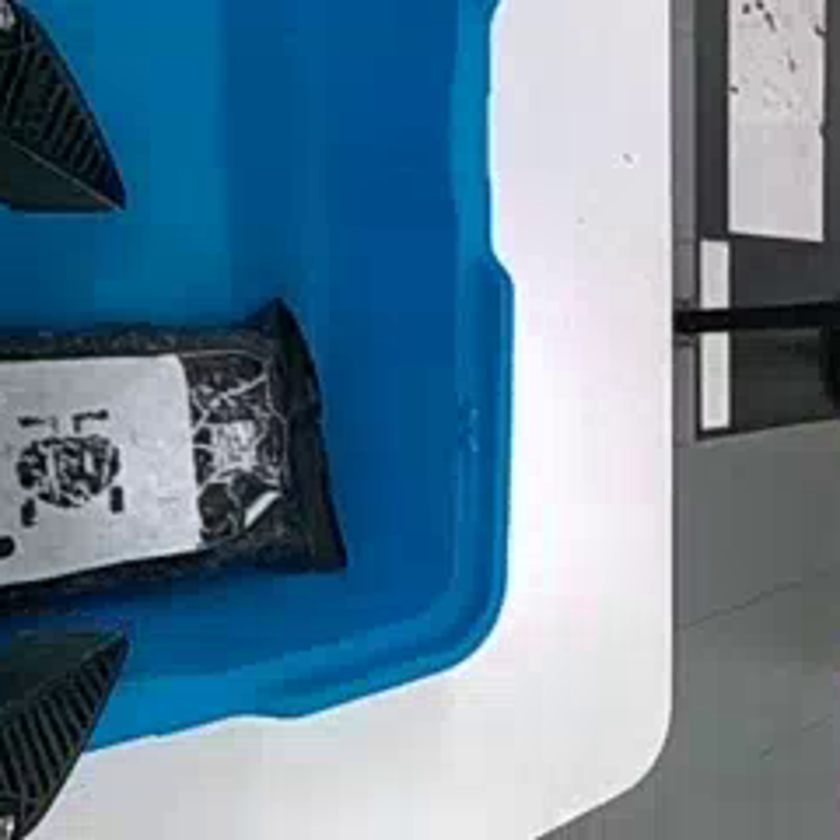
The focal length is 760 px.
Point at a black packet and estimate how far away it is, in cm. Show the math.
Position in the image: (85, 463)
Endpoints: (43, 333), (85, 592)
Apparent size = sqrt((85 - 43)^2 + (592 - 333)^2) = 262 px
Real size ≈ 7.0 cm
Depth = focal length * real size / apparent size = 760 * 7.0 / 262 = 20.3 cm
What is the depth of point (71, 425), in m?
0.197
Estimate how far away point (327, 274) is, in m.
0.265
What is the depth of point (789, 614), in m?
1.855
